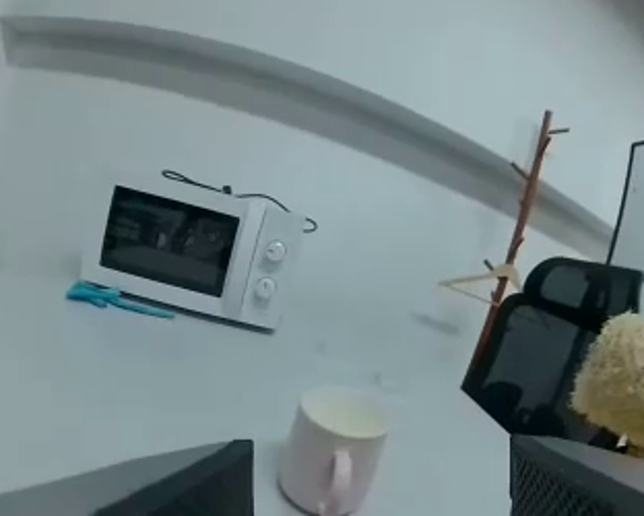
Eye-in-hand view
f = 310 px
Q: How far does pixel <362, 250> lie from the point of view of this shot? (Unit: meters) Roughly is fine. Answer in JSON.
A: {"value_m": 1.13}
Q: Is the separation between pixel <438, 339> and the camera under 0.8 meters? Answer in JSON.
A: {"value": false}
Q: Work out how far pixel <294, 83> is from the camera's viewpoint. (Unit: meters) Roughly is fine. Answer in JSON.
A: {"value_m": 1.06}
Q: Pixel <574, 329> closer than 0.3 meters to the lens? Answer in JSON.
A: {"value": false}
